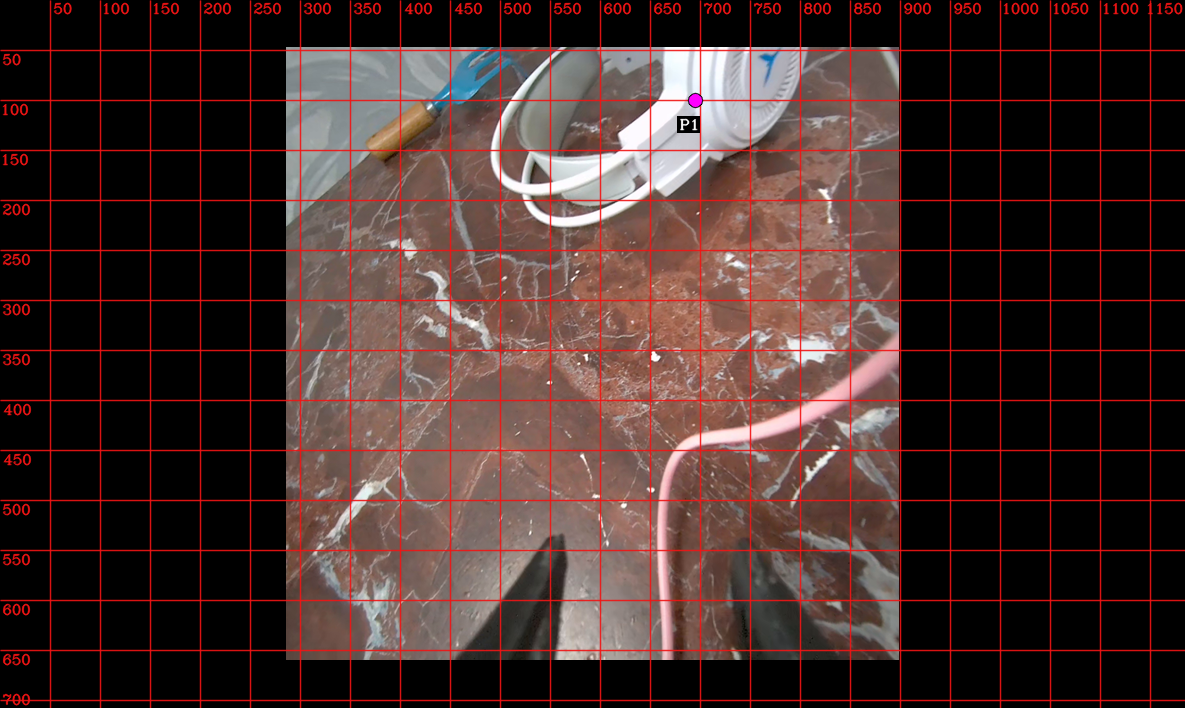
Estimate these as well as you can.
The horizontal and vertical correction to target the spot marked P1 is three centimetres right and twelve centimetres up.
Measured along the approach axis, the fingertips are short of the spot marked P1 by seventeen centimetres.
